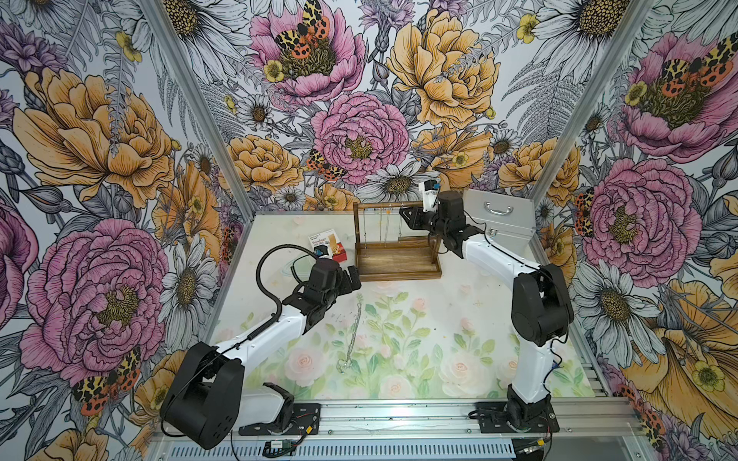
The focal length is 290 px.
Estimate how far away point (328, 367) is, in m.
0.841
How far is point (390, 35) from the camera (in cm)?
79.1
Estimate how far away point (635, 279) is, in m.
0.761
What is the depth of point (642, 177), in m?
0.738
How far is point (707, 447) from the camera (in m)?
0.599
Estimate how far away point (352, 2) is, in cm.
73.5
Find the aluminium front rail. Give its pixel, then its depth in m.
(399, 430), 0.752 m
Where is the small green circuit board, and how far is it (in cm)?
(271, 447), 73.1 cm
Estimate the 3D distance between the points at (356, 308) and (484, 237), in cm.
48.4
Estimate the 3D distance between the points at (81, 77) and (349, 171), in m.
0.728
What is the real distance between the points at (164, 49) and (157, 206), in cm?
41.8
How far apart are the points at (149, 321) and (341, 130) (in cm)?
77.3
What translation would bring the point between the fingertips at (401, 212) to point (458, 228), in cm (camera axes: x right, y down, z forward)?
12.7, 5.9, -19.4
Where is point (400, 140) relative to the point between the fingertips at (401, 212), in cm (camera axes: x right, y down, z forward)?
0.3, -26.0, 9.7
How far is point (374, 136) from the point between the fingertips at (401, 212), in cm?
29.4
